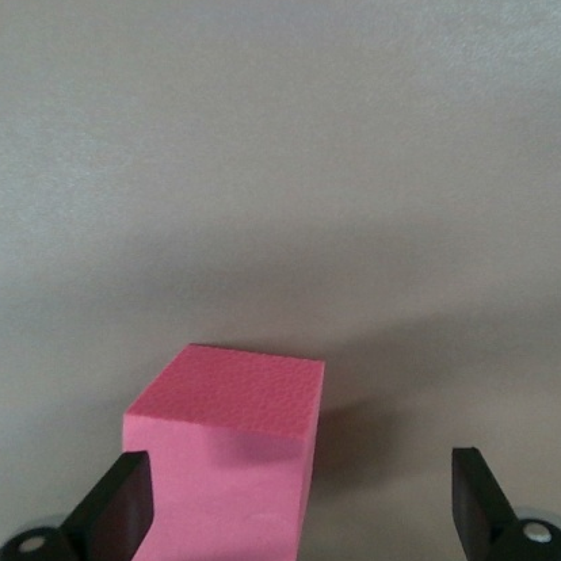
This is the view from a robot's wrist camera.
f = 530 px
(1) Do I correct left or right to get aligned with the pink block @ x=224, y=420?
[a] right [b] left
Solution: [b] left
